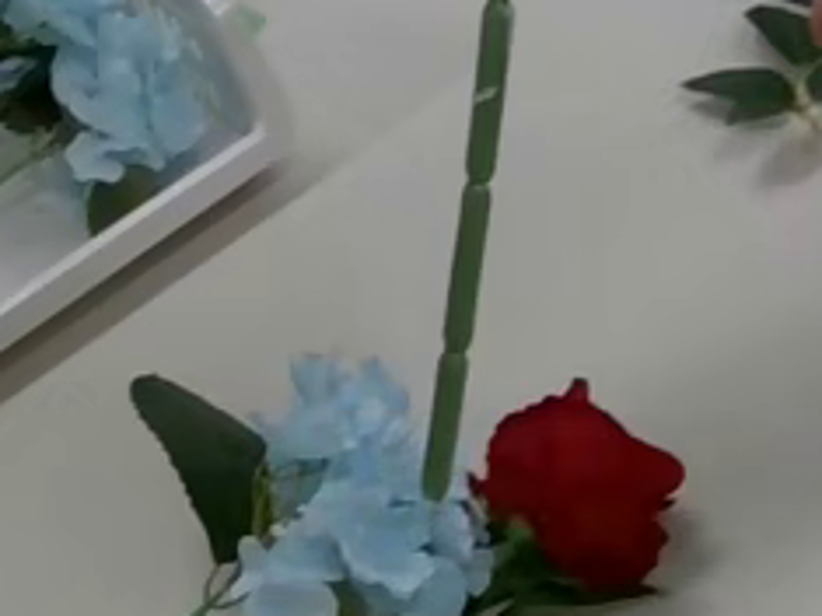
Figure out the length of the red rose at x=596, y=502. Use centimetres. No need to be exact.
8 cm
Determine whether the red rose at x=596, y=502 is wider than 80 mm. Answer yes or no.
no
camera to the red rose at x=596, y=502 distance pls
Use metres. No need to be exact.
0.52 m
